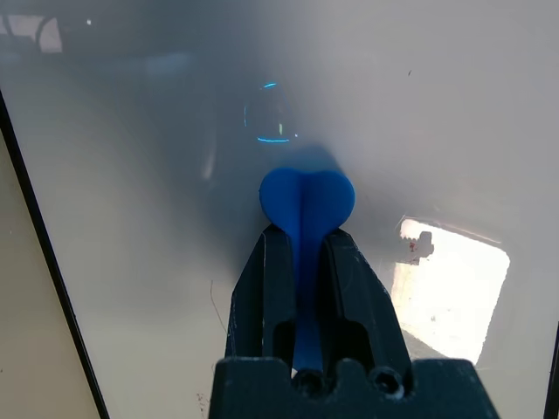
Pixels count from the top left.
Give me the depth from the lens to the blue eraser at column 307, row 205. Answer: About 10.6 centimeters from the camera.
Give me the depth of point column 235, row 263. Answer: About 13.2 centimeters from the camera.
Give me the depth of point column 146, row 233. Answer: About 12.6 centimeters from the camera.
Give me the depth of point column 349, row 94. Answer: About 11.1 centimeters from the camera.
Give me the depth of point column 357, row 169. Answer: About 12.0 centimeters from the camera.
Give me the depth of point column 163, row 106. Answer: About 11.1 centimeters from the camera.
